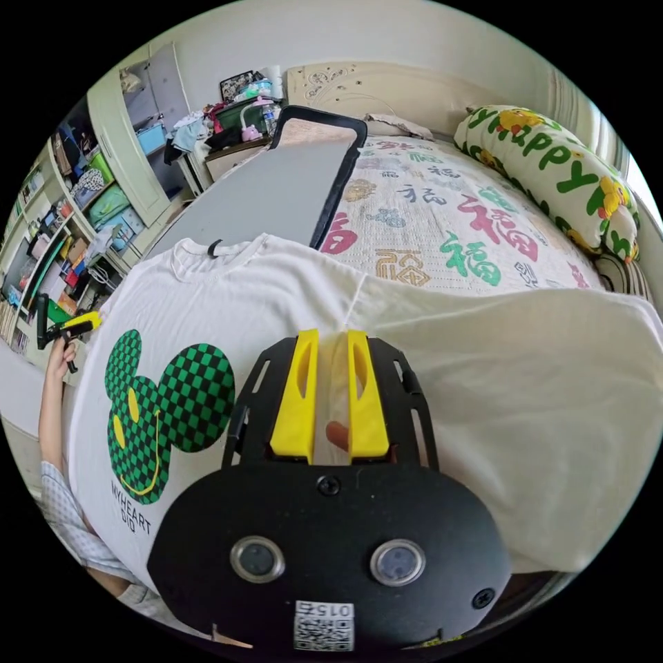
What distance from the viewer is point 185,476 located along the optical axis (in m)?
0.13

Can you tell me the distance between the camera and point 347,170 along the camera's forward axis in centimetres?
42.5

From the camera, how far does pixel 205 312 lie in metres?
0.21

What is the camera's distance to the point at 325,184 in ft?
1.23

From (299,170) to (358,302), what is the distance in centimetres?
52.6

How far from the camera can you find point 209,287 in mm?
234

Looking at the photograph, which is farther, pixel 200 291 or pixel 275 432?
pixel 200 291

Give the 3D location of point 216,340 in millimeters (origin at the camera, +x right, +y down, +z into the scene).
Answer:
(-130, 4, 196)

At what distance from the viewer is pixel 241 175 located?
499mm

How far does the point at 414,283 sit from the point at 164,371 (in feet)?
1.09

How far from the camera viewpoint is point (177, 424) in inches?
6.16

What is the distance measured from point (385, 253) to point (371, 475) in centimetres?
27.1

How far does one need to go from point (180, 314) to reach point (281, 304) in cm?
15.3

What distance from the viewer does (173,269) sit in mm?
261

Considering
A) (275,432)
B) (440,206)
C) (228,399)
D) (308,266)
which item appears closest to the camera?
(275,432)

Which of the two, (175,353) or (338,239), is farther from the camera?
(338,239)

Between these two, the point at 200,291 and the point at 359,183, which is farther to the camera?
the point at 359,183

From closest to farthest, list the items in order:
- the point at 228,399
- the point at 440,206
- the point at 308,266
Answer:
the point at 228,399 < the point at 308,266 < the point at 440,206

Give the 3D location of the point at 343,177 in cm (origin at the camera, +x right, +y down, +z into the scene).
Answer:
(2.6, -40.0, 39.7)

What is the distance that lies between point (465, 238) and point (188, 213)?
27.61 inches

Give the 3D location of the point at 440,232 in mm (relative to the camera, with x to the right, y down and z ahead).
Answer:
(182, -176, 273)

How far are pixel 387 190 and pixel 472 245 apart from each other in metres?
0.23

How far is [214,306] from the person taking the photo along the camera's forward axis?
0.22m
